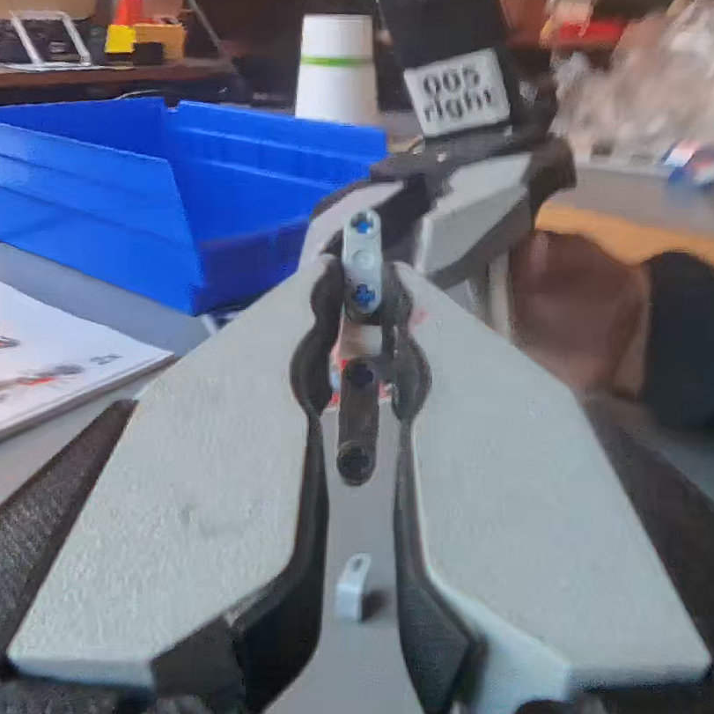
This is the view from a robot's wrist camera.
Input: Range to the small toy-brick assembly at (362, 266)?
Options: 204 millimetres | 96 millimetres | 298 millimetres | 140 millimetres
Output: 140 millimetres
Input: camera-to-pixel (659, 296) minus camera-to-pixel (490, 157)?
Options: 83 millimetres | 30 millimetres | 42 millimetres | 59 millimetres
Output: 42 millimetres
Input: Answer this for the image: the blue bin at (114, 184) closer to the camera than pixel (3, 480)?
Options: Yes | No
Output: No
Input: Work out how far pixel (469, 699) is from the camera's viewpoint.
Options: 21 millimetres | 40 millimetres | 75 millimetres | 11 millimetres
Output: 75 millimetres
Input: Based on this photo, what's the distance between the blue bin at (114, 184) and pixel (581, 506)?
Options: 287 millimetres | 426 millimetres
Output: 426 millimetres
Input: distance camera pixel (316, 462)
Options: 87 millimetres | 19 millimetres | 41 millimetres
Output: 87 millimetres
